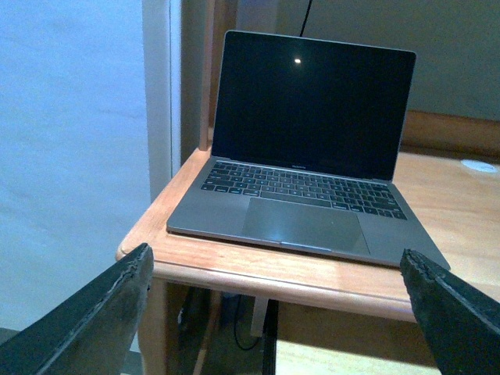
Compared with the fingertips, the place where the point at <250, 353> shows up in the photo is lower.
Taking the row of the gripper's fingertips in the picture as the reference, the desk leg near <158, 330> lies below it.
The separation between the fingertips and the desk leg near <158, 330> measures 31.4 cm.
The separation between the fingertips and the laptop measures 39.3 cm.
